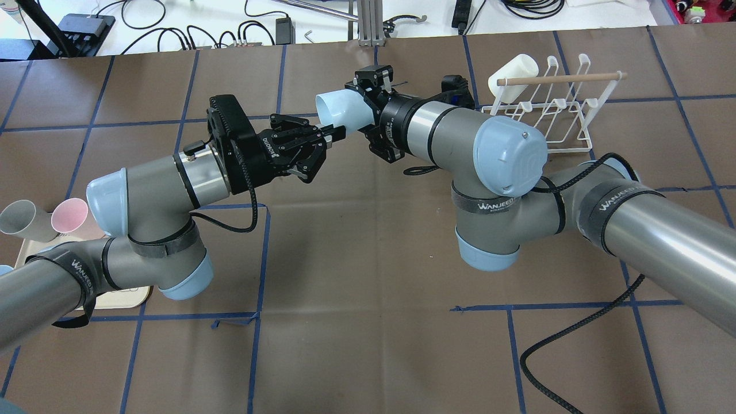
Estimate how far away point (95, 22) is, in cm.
124.3
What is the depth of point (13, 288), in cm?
41.7
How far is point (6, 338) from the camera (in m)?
0.390
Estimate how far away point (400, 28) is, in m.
1.199
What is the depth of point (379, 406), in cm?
71.8
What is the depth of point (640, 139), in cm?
91.0
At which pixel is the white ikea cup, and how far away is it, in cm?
(520, 65), 81.7 cm
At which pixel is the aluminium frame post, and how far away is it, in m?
(370, 12), 0.971 m
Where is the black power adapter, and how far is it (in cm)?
(285, 31), 120.2 cm
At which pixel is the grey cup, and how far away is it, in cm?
(20, 218), 85.9 cm
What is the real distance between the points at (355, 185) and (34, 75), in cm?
95.8
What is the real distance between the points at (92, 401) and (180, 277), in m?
0.427
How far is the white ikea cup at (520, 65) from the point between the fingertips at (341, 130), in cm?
44.3
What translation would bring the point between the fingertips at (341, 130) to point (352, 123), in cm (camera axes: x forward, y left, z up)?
0.5, -1.6, 1.1
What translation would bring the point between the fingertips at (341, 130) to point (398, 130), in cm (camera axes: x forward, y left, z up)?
-9.5, -7.8, -1.9
